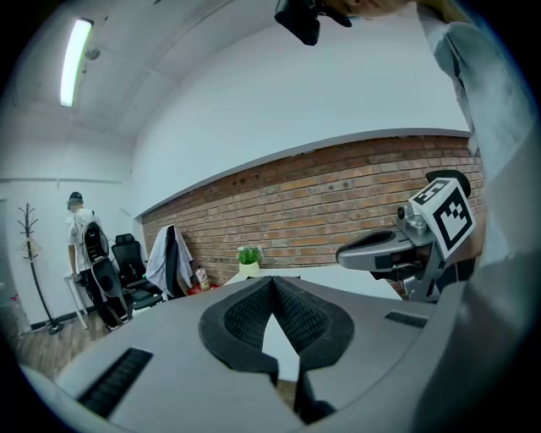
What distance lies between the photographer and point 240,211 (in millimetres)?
936

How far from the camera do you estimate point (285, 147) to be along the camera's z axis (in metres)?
0.64

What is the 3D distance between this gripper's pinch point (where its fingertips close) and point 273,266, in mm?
808

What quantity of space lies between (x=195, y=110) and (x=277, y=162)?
102.5cm

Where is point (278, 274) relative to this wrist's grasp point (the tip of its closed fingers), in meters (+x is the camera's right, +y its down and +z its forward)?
(0.048, 0.314, 0.619)

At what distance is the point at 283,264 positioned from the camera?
82.5 centimetres

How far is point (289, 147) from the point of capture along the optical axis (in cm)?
63.2

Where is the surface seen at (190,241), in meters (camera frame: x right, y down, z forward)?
(-0.824, 0.287, 1.194)

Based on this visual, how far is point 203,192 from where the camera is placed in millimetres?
1082

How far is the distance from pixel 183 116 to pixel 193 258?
1.53 metres

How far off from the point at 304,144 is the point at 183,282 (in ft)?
5.06

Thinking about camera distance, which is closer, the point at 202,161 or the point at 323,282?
the point at 323,282

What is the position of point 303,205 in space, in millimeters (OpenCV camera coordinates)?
(212, -51, 761)

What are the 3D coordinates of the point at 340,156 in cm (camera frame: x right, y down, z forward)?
(42.2, -34.2, 66.2)

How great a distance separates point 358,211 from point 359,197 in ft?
0.27

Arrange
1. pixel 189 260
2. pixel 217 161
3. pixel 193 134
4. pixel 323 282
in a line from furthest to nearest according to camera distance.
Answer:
1. pixel 189 260
2. pixel 193 134
3. pixel 217 161
4. pixel 323 282

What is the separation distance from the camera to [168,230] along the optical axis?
38.13 inches

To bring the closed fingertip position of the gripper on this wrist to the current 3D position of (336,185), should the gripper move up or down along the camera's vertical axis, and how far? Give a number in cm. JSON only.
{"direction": "up", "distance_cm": 22.0}

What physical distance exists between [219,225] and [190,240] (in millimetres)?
473

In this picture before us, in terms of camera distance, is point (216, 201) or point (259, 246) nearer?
point (259, 246)

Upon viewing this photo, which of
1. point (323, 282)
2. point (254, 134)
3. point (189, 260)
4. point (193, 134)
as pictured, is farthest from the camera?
point (189, 260)

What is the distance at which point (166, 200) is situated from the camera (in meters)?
1.19

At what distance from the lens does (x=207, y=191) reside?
105.9 cm

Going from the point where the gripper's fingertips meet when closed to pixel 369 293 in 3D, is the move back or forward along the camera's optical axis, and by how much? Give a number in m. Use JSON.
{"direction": "forward", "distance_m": 0.263}

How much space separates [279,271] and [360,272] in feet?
1.55

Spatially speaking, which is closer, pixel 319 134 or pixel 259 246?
pixel 319 134

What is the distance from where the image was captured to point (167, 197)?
1100 mm
